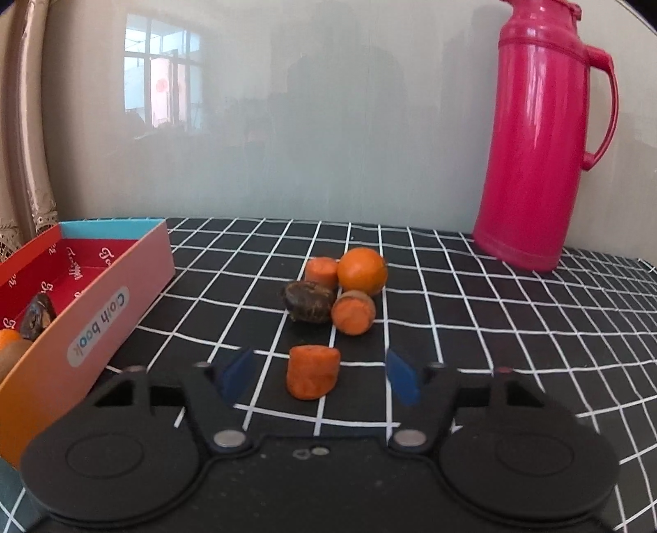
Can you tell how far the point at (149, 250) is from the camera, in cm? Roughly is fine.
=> Looks like 23 cm.
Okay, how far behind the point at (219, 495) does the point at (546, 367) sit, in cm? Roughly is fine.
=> 14 cm farther.
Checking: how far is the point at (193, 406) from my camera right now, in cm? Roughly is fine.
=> I'd estimate 7 cm.
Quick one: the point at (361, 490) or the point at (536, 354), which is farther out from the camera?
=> The point at (536, 354).
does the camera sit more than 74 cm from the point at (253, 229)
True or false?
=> False.
